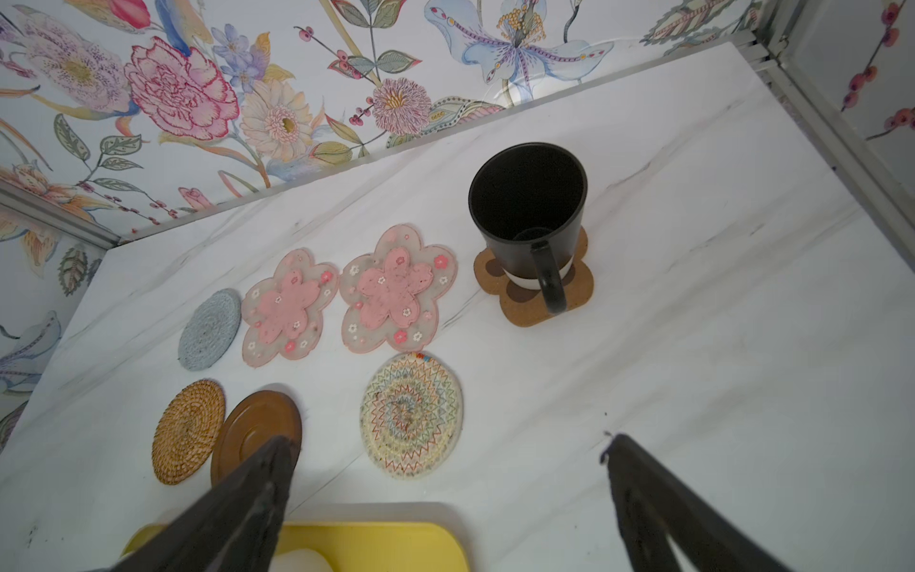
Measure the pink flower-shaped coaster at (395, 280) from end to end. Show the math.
True span ≈ 15.1 cm
Edge pixels: (396, 226), (401, 351)
Span in the image = sqrt((401 - 396)^2 + (351 - 226)^2) = 125 px
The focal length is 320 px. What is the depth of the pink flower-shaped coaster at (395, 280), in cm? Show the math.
Distance from the camera = focal length * true span / span in the image = 320 * 15.1 / 125 = 38.7 cm
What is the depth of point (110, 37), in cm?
39.8
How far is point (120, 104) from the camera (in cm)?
46.7
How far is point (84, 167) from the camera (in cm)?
55.8
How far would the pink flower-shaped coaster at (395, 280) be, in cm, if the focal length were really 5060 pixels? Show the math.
Distance from the camera = focal length * true span / span in the image = 5060 * 15.1 / 125 = 611.2 cm
